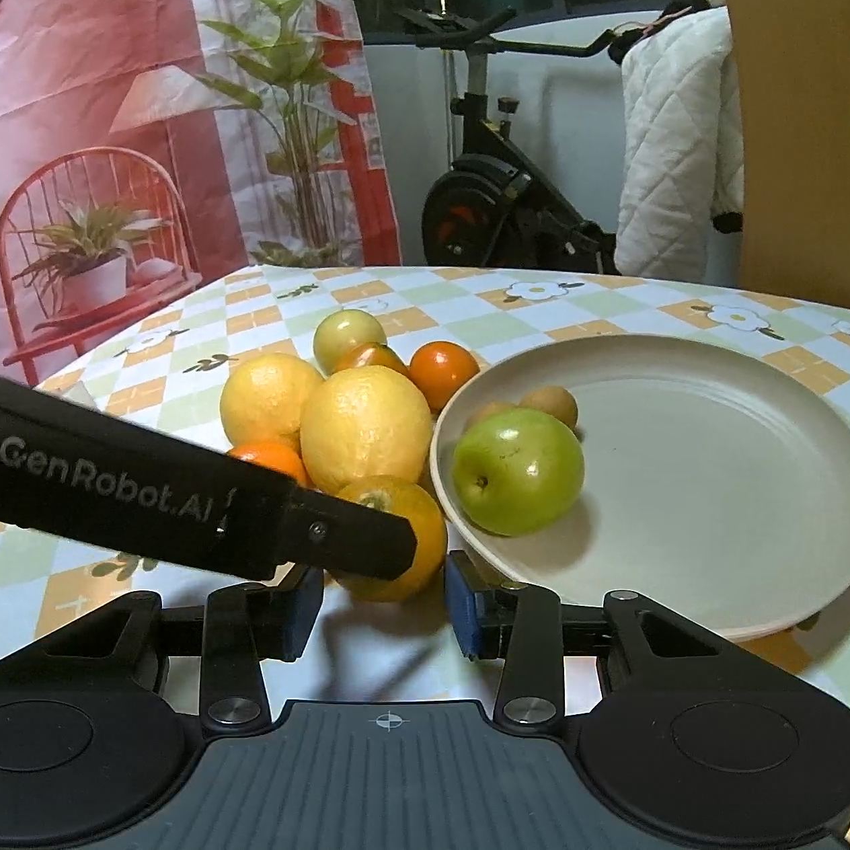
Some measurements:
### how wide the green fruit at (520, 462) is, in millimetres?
Approximately 49 mm.

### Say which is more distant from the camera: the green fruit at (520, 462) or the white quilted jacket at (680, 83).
The white quilted jacket.

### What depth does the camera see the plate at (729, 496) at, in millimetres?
Approximately 176 mm.

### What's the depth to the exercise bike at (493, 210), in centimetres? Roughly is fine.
Approximately 118 cm.

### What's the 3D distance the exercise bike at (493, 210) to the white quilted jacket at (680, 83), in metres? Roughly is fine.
Approximately 0.70 m.

